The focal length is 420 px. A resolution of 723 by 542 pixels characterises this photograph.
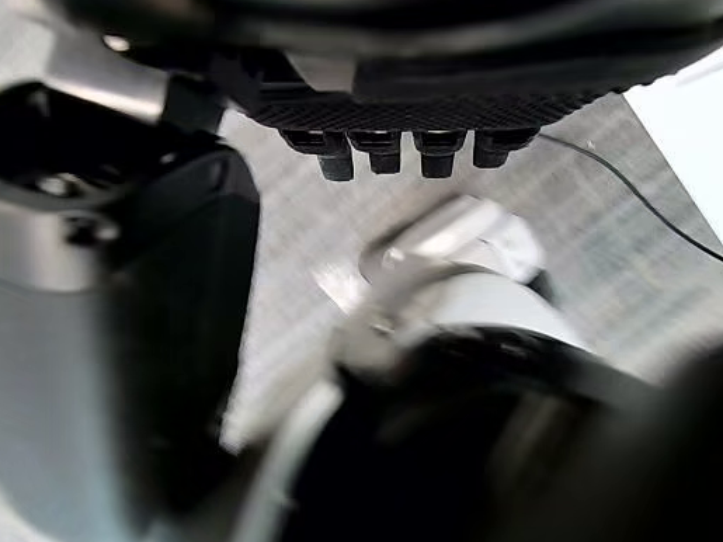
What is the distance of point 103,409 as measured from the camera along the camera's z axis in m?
0.06

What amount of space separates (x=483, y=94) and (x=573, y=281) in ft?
2.22

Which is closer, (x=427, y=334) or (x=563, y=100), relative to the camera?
(x=563, y=100)

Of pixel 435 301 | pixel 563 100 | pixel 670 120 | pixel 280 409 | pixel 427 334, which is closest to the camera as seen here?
pixel 563 100

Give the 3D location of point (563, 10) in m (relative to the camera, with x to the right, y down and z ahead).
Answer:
(0.022, -0.028, 0.044)

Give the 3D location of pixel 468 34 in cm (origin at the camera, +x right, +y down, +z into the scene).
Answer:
(1.2, -2.7, 4.7)

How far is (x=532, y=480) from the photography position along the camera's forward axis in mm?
66

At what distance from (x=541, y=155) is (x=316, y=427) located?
0.65 metres

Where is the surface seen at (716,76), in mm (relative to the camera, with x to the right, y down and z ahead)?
(413, -227, 459)

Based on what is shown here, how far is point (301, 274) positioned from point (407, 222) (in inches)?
7.31

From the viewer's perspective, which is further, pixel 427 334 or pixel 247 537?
pixel 427 334

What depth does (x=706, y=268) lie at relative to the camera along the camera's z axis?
63.2 centimetres

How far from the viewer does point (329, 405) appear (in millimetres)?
85

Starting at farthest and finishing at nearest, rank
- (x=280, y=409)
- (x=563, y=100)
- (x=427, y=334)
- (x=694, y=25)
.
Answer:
(x=427, y=334) → (x=280, y=409) → (x=563, y=100) → (x=694, y=25)

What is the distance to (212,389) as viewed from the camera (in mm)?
68

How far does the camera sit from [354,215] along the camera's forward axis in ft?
2.16

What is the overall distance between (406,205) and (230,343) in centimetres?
60.0

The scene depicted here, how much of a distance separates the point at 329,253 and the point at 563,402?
24.11 inches

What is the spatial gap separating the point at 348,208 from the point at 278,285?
0.544 feet

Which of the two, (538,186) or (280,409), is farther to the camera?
(538,186)

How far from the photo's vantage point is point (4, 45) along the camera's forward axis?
0.64 meters

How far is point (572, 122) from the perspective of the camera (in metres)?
0.61

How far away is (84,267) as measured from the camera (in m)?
0.05
